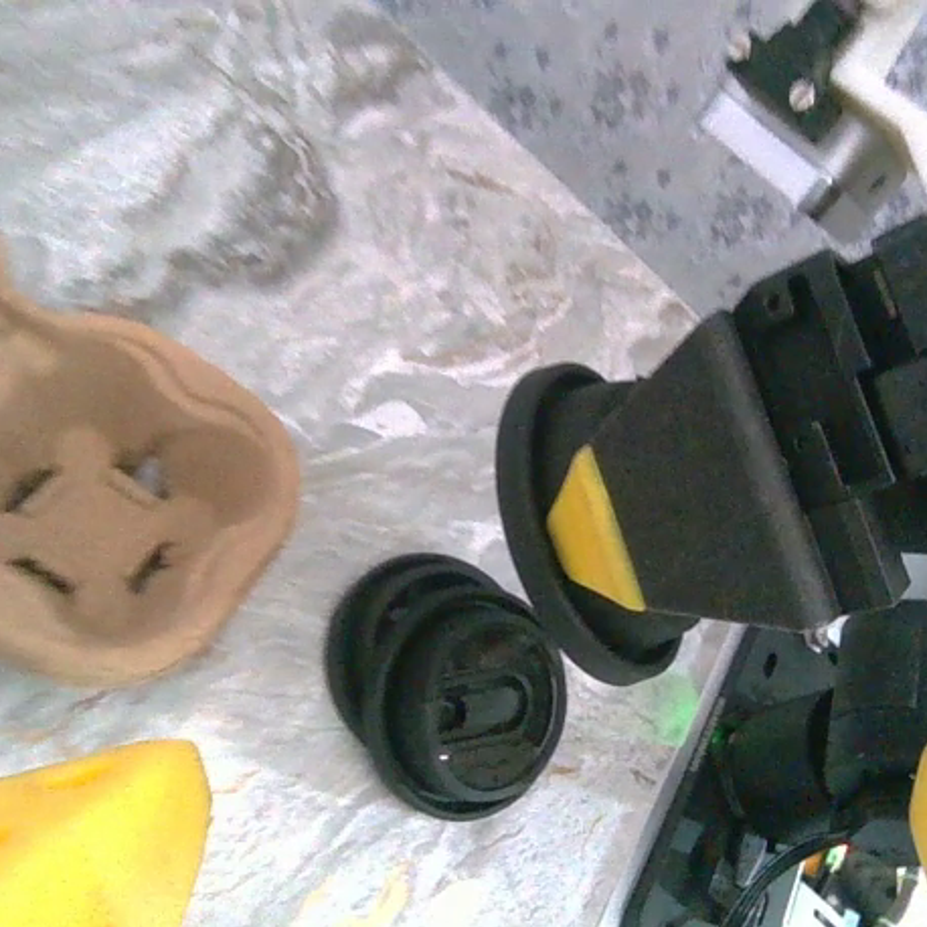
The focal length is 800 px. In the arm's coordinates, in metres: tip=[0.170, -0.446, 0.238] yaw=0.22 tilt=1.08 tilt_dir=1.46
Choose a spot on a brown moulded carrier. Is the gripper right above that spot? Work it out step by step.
Brown moulded carrier: at (96, 490)
Going straight down, the gripper lands at: (216, 895)
Gap right in the picture ≈ -0.069 m
Gap up in the picture ≈ 0.121 m
Picture right, in the arm's axes = (cos(yaw), sin(yaw)) = (cos(0.22), sin(0.22)) = (0.976, 0.218)
Picture up, in the arm's axes = (-sin(yaw), cos(yaw)) = (-0.218, 0.976)
Move = gap right × picture right + gap up × picture up = -0.069 × (0.976, 0.218) + 0.121 × (-0.218, 0.976) = (-0.094, 0.103) m
Target = tip + move = (0.170, -0.446) + (-0.094, 0.103) = (0.076, -0.343) m
Length of the move = √((-0.094)² + 0.103²) = 0.139 m
Lined up (within 0.02 m)? 0.139 ≥ 0.02, so no
